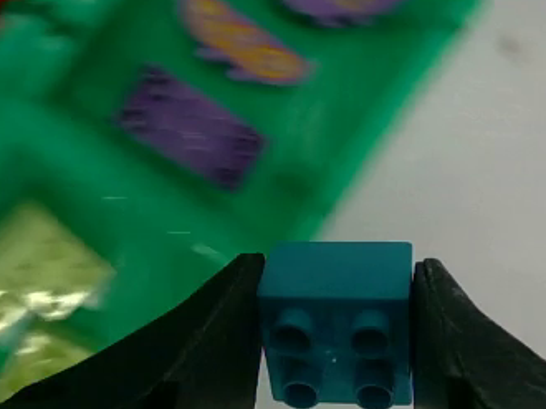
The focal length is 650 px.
Q: To crop the cyan lego at pixel [335, 298] out of this picture while leaving the purple lego at pixel [169, 116] in, which edge, left or right, should the crop come from?
A) left
B) right
A: B) right
Q: Which way should I push the purple lego at pixel [169, 116] to get it closer to the cyan lego at pixel [335, 298]: left or right, from the camera's view?
A) left
B) right
A: B) right
